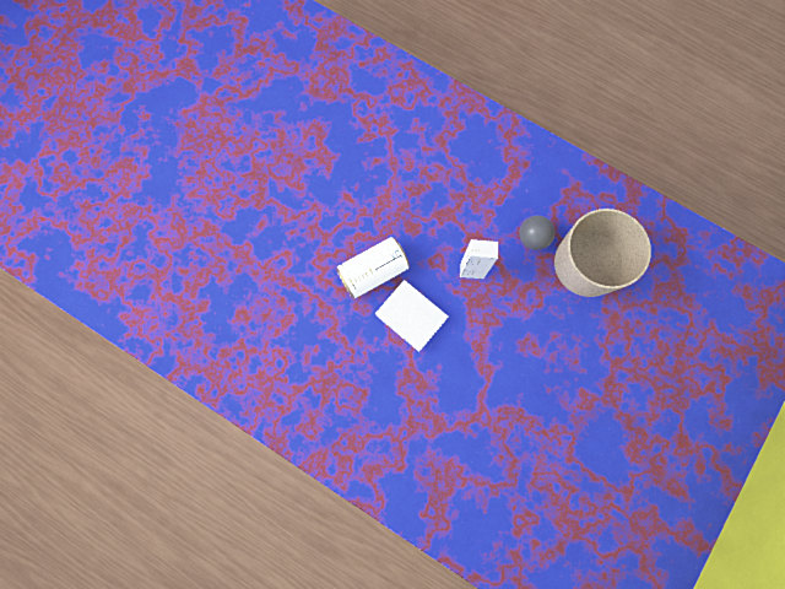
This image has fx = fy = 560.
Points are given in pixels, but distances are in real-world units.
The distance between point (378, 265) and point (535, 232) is 289 mm.
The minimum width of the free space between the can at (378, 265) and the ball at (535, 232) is 212 mm.
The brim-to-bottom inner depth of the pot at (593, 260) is 100 mm.
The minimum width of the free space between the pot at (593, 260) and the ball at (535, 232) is 16 mm.
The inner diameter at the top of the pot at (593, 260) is 133 mm.
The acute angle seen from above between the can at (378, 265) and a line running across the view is 30°.
